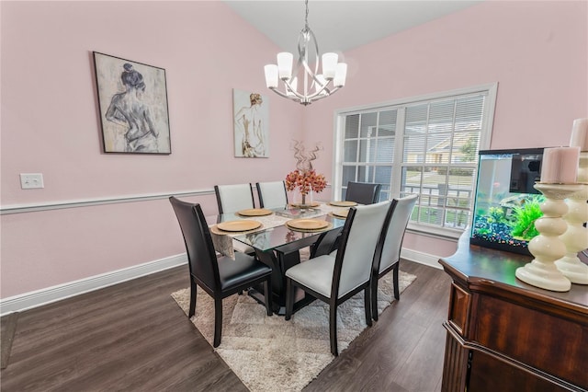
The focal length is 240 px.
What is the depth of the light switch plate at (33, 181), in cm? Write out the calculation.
Edges: (20, 181), (43, 181)
Actual span ≈ 19.2 cm
Span in pixels = 43 - 20 = 23 px
Depth = focal length · actual span / span in pixels = 240 · 19.2 / 23 = 200.3 cm
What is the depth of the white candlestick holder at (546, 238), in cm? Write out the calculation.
Edges: (553, 184), (542, 289)
Actual span ≈ 33.1 cm
Span in pixels = √((553 - 542)² + (289 - 184)²) = 106 px
Depth = focal length · actual span / span in pixels = 240 · 33.1 / 106 = 74.9 cm
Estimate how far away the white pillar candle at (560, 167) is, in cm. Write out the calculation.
Edges: (541, 165), (578, 165)
Actual span ≈ 11.4 cm
Span in pixels = 578 - 541 = 37 px
Depth = focal length · actual span / span in pixels = 240 · 11.4 / 37 = 73.9 cm
